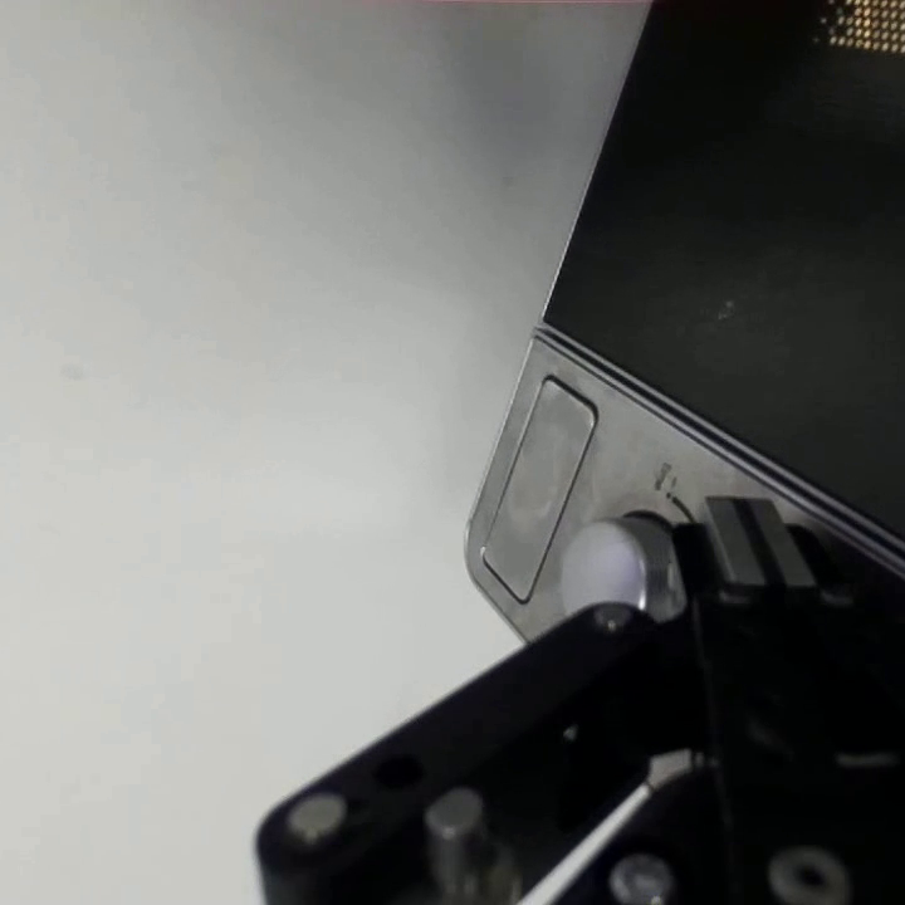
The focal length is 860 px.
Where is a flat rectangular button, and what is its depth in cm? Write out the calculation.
Position in the image: (539, 489)
Edges: (504, 585), (573, 391)
Apparent size = sqrt((573 - 504)^2 + (585 - 391)^2) = 206 px
True size ≈ 5.9 cm
Depth = focal length * true size / apparent size = 860 * 5.9 / 206 = 24.6 cm
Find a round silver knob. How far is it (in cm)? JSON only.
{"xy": [602, 568], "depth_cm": 19.8}
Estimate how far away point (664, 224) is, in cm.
21.2
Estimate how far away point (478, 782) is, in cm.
9.1
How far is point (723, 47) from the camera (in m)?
0.20
